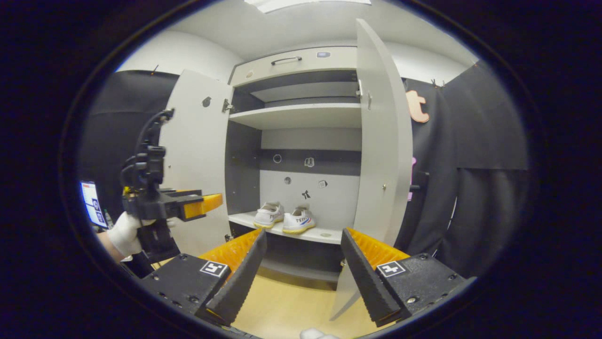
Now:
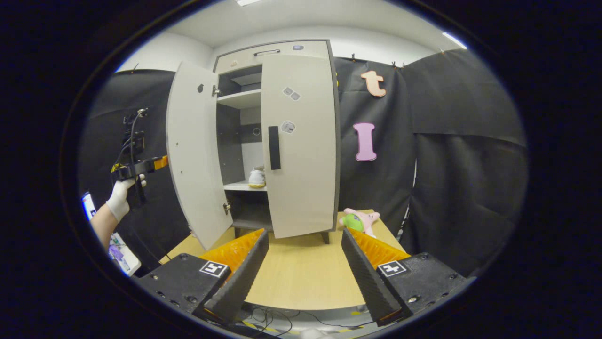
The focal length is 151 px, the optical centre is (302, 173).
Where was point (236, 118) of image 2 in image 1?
[256, 140]
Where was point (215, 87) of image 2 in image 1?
[227, 102]
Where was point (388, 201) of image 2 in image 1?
[418, 243]
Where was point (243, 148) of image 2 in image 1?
[261, 175]
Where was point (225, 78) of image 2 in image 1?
[241, 91]
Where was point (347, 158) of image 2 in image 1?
hidden
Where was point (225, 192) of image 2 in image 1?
[230, 223]
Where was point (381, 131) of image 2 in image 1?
[423, 165]
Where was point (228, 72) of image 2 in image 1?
[244, 84]
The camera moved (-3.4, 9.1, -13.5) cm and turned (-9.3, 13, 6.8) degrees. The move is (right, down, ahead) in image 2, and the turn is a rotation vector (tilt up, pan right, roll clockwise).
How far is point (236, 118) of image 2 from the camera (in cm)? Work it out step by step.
Match in image 1: (256, 140)
Lens distortion: too large to triangulate
Estimated depth ≈ 73.1 cm
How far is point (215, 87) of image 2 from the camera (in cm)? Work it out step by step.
Match in image 1: (227, 102)
Lens distortion: too large to triangulate
Estimated depth ≈ 46.7 cm
